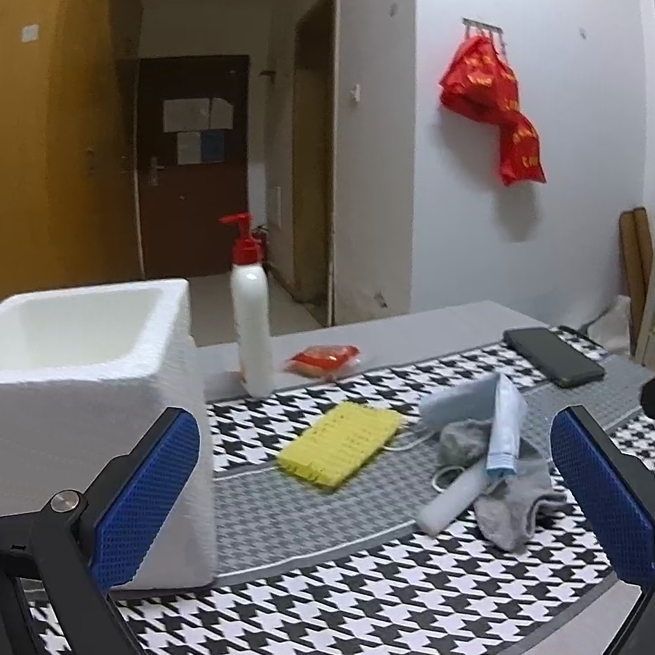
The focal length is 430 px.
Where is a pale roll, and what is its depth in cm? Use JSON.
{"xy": [451, 503], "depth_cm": 28.4}
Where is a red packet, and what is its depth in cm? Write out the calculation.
Location: (322, 361)
Edges: (287, 362), (354, 362)
Apparent size = 354 − 287 = 67 px
True size ≈ 8.2 cm
Distance from the camera = focal length × true size / apparent size = 430 × 8.2 / 67 = 52.6 cm
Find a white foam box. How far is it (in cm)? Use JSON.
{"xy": [80, 406], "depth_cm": 15.7}
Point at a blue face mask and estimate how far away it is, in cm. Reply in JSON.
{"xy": [503, 427], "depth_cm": 30.8}
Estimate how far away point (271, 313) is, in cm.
287.2
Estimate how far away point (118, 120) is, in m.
2.352
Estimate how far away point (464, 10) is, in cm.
137.8
